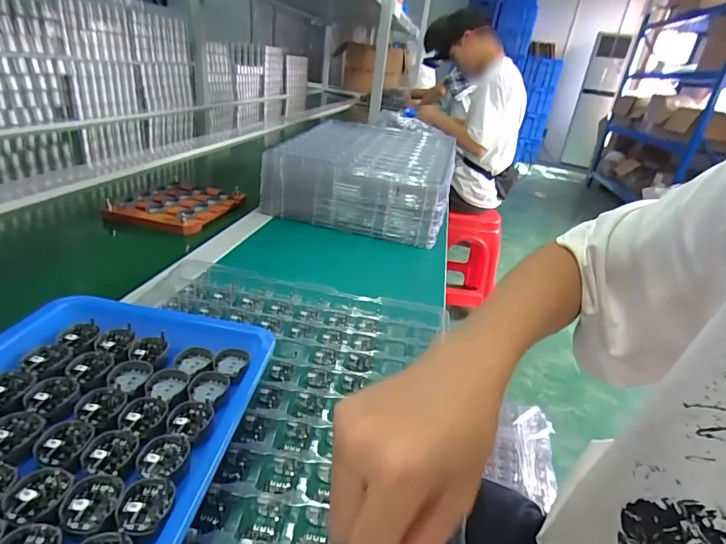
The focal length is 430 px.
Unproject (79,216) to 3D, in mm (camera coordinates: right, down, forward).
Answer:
(-672, -132, 1053)

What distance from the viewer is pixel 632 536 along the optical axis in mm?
273

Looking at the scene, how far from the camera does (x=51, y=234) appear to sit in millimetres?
1054

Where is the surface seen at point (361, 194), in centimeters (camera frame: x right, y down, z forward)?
(-0.2, -12.3, 68.0)

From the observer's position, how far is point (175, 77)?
63.12 inches

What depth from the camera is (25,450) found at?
23.7 cm

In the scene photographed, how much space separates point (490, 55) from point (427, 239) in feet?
5.463

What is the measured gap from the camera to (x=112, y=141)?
135.2 centimetres

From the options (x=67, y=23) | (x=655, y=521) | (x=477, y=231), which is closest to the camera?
(x=655, y=521)

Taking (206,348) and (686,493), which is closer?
(686,493)

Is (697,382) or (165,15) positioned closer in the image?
(697,382)

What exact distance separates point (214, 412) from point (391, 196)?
46.0 cm

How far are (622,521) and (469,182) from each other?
1.625 m

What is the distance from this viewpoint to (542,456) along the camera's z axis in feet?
3.279

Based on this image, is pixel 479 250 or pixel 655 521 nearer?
pixel 655 521

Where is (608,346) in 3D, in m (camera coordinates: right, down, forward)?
(0.197, 0.060, 0.329)

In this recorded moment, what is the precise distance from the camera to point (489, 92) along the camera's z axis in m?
1.531

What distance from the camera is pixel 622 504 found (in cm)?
27.5

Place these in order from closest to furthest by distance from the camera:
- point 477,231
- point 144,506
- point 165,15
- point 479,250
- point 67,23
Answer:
point 144,506 < point 67,23 < point 165,15 < point 477,231 < point 479,250

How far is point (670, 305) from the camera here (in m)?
0.269

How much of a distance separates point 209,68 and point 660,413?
198.5 cm

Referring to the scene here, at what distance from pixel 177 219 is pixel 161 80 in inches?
45.54

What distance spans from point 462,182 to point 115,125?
1.241m
